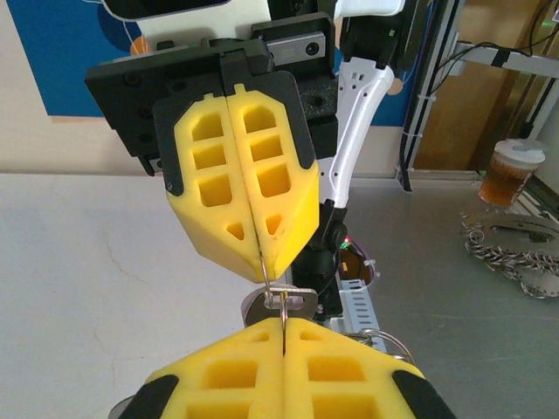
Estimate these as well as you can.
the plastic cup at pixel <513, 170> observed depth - 69.0 centimeters
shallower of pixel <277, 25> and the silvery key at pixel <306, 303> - The silvery key at pixel <306, 303>
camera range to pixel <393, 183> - 81.0 centimeters
